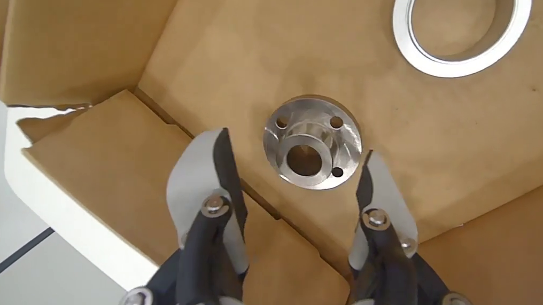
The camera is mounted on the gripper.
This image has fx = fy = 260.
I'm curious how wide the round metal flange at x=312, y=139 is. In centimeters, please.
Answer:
approximately 5.3 centimeters
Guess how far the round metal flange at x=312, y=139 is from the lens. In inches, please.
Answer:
approximately 4.9 inches
